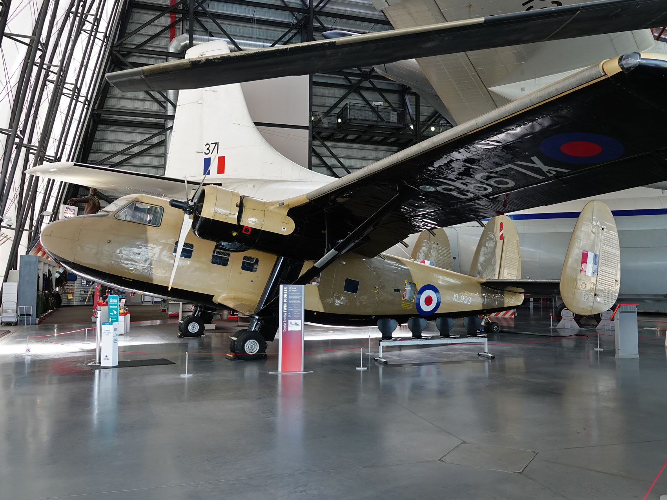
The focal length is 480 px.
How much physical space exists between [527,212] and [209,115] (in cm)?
1265

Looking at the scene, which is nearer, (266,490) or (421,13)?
(266,490)

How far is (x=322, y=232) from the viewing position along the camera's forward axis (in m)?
9.90

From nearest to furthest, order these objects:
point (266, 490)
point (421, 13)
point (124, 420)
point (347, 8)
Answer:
point (266, 490)
point (124, 420)
point (421, 13)
point (347, 8)

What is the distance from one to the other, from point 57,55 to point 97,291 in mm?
11043

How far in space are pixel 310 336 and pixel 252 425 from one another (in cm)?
1040

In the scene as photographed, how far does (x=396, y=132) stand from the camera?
37696 millimetres

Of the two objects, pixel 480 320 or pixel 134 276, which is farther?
pixel 480 320

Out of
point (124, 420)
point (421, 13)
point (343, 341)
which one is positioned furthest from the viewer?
point (343, 341)

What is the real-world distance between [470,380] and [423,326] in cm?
411

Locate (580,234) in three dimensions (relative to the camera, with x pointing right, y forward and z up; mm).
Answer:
(5019, 9505, 310)

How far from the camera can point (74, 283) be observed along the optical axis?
41.9 m

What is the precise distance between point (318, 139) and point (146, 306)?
19.1 metres

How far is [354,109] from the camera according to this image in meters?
37.7

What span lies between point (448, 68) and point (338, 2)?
2997cm

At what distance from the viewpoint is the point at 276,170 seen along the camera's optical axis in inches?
706

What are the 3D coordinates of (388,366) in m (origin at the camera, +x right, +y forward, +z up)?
(1.07, 9.32, -2.24)

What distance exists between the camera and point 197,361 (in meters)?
9.74

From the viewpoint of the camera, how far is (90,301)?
41.6 meters

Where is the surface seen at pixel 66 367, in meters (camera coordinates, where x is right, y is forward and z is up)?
(-4.77, 9.12, -2.11)

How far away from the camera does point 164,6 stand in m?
34.8

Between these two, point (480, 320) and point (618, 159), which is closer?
point (618, 159)

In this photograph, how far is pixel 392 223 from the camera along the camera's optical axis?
9418mm
